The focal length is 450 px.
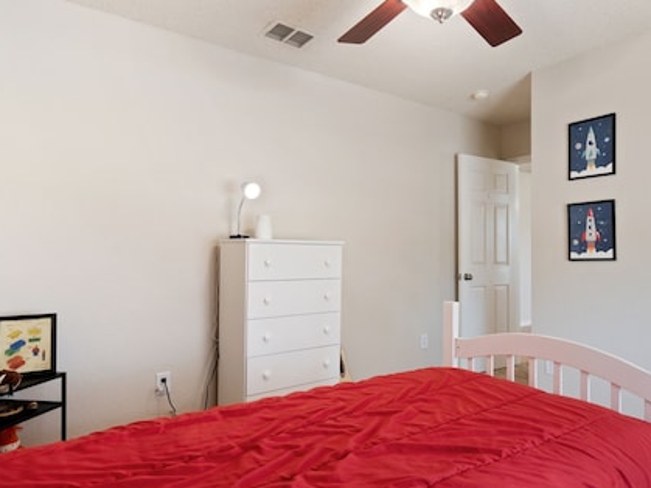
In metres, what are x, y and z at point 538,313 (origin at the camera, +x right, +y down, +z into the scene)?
(1.53, 0.49, 3.04)

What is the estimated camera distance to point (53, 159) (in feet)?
8.24

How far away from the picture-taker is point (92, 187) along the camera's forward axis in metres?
2.60

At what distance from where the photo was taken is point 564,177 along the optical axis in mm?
2959

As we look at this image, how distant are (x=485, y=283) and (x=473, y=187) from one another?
90cm

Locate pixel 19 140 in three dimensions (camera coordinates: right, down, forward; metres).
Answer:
(-1.48, -0.50, 2.44)

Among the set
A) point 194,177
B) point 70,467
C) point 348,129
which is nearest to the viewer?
point 70,467

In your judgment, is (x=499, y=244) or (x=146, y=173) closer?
(x=146, y=173)

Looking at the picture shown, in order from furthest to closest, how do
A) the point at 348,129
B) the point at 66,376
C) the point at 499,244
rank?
the point at 499,244, the point at 348,129, the point at 66,376

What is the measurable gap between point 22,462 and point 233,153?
2202 millimetres

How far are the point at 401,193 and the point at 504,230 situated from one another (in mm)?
1235

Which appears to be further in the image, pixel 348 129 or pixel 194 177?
pixel 348 129

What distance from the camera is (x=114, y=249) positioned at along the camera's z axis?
8.65ft

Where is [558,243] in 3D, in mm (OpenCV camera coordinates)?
(1628, -6, 2975)

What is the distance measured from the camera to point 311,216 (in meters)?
3.31

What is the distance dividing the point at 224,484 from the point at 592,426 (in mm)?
934

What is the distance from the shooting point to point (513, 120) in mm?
4240

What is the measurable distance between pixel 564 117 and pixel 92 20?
2.90 meters

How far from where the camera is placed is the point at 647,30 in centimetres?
252

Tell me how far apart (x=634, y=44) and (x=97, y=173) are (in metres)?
3.19

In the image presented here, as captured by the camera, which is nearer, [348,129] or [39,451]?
[39,451]

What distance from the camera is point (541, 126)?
3.11 metres

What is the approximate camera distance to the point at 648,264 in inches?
97.8
